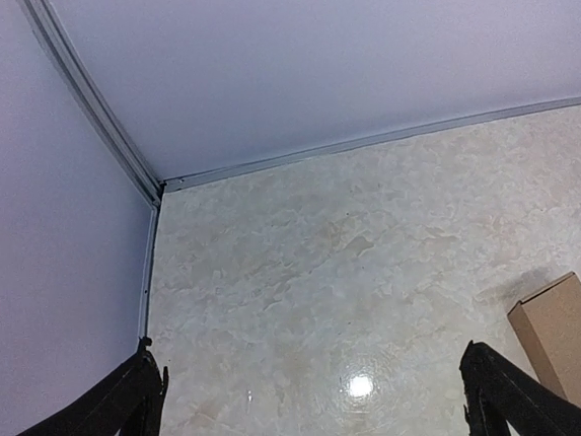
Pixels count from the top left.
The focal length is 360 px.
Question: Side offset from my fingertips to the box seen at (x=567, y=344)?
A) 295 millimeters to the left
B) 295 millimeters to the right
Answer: B)

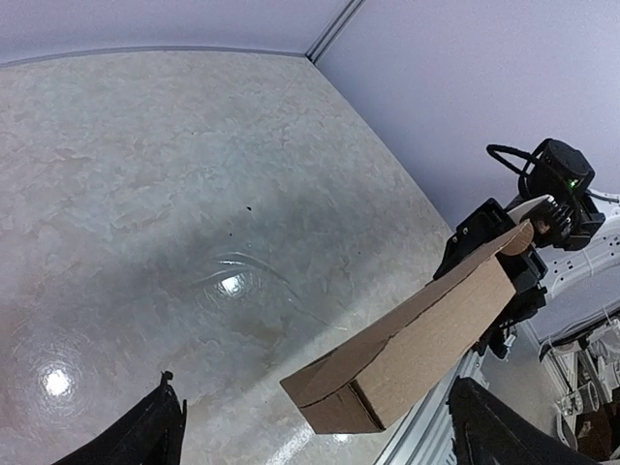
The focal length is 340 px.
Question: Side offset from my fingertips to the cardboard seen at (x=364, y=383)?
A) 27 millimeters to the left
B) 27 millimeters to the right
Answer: B)

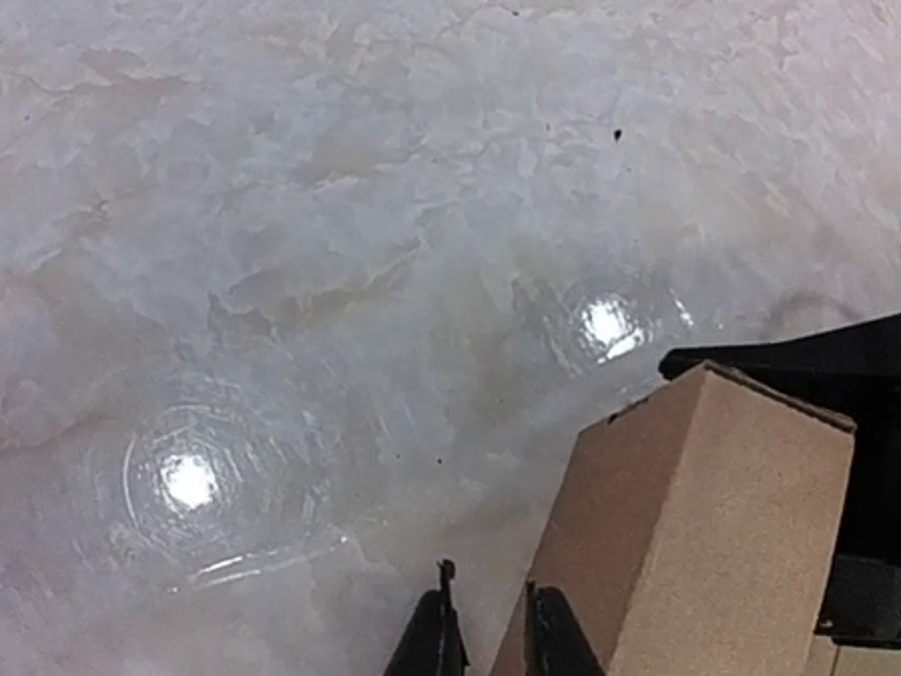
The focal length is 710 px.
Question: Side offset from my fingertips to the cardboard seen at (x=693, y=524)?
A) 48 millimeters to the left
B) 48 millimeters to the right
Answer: B)

